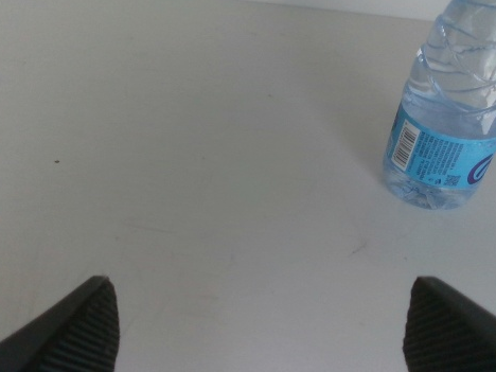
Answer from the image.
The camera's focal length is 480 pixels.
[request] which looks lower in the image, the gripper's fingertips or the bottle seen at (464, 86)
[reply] the gripper's fingertips
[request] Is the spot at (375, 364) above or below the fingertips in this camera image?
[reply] below
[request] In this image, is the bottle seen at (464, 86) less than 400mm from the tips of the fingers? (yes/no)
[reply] yes
